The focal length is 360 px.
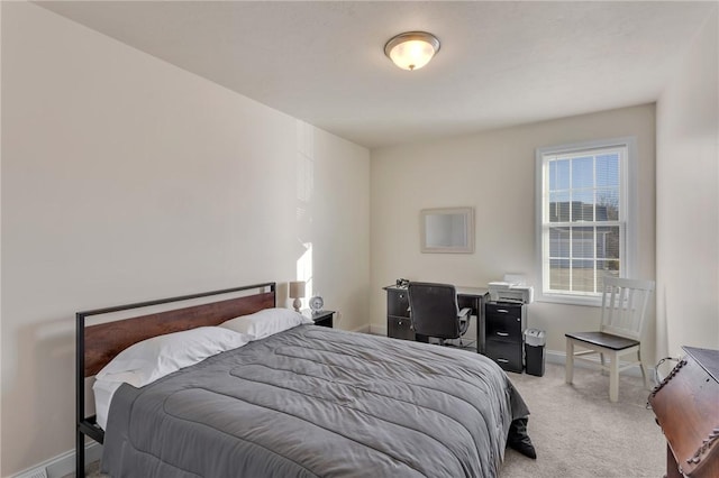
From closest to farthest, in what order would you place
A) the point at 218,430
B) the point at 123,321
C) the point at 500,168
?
the point at 218,430, the point at 123,321, the point at 500,168

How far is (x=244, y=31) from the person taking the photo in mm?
2186

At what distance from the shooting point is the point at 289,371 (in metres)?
2.07

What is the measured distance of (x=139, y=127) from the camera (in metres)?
2.44

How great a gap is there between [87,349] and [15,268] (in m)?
0.58

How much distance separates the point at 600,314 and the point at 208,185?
3.93 meters

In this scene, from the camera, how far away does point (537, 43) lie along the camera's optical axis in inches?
90.4

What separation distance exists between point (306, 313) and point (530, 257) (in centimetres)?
256

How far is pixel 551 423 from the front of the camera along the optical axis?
2.62 metres

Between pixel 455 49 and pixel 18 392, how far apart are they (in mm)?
3263

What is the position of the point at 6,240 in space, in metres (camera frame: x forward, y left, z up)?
(1.87, 1.84, -0.01)

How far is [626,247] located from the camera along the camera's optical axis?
139 inches

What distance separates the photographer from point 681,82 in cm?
259

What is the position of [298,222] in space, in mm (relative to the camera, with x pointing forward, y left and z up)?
(3873, 662, 176)

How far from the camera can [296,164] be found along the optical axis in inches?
151

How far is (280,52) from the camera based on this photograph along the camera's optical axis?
7.93 ft

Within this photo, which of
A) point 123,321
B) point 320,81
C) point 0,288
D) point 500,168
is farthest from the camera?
point 500,168

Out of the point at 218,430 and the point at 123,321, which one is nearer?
the point at 218,430

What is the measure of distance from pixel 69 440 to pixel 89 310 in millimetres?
766

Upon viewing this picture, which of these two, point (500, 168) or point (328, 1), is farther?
point (500, 168)

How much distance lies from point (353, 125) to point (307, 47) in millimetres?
1662

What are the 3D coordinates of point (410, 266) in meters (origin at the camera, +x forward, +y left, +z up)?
(4.83, -0.69, -0.37)
